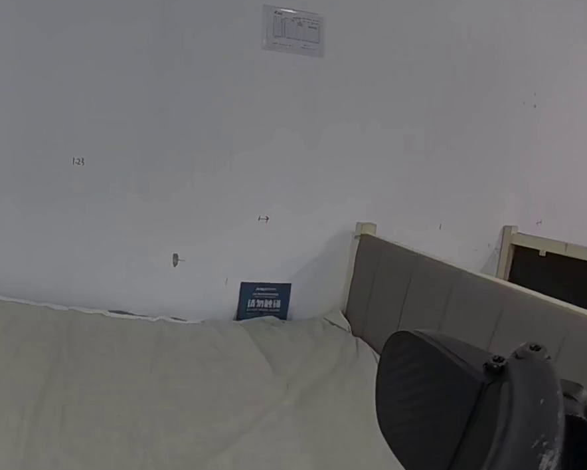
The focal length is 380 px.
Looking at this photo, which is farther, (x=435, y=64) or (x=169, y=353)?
(x=435, y=64)

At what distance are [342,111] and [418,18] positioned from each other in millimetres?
547

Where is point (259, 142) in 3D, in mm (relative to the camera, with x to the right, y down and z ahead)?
(-104, -296, 1197)

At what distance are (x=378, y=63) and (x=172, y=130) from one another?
0.79m

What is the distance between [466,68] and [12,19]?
5.838ft

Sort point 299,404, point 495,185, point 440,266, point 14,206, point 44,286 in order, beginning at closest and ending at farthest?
point 299,404 < point 440,266 < point 14,206 < point 44,286 < point 495,185

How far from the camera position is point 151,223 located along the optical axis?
1.13m

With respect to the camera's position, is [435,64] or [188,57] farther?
[435,64]

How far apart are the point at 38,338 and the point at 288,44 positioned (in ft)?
3.86

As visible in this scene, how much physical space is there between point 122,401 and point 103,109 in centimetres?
84.7

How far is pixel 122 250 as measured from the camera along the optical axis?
1111 mm

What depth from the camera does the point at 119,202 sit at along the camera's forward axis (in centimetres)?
108.0

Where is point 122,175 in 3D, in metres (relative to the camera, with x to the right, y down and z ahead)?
(-0.523, -0.176, 1.067)

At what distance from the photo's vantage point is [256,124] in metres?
1.18

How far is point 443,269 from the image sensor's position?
868 millimetres

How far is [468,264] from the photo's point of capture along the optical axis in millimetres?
1602

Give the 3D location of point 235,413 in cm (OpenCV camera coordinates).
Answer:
(-9.1, 35.8, 71.0)

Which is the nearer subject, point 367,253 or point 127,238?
point 127,238

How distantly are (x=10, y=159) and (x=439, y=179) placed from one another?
1.57 metres

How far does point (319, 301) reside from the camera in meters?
1.37

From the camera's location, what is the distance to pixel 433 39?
1.37m

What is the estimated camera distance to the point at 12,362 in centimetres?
64.5

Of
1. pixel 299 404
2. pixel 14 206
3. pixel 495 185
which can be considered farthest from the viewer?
pixel 495 185
